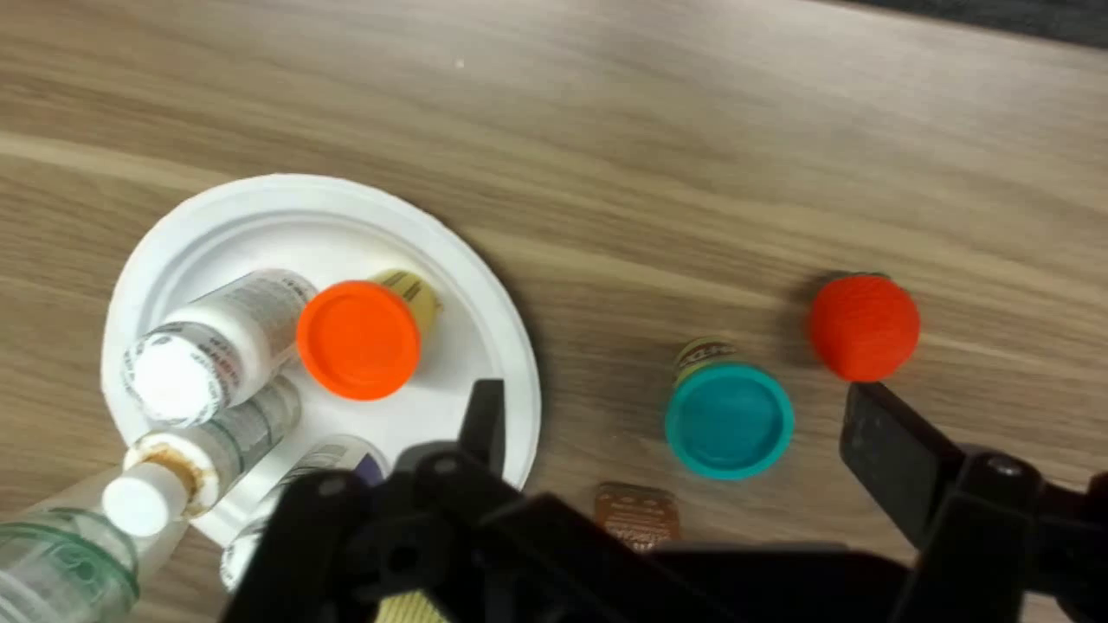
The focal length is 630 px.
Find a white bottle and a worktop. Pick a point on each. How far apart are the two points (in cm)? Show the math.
White bottle: at (227, 341), depth ≈ 25.2 cm
Worktop: at (658, 113), depth ≈ 27.7 cm
Gap across the image ≈ 20.1 cm
Depth gap = 27.7 - 25.2 = 2.5 cm
Distance = sqrt(gap across the image^2 + depth gap^2) = sqrt(20.1^2 + 2.5^2) = 20.3 cm
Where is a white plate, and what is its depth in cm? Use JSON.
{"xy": [512, 346], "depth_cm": 29.6}
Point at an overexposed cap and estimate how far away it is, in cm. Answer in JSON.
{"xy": [174, 376], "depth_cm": 24.1}
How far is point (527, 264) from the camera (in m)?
0.30
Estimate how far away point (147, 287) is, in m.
0.30
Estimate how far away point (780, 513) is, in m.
0.33
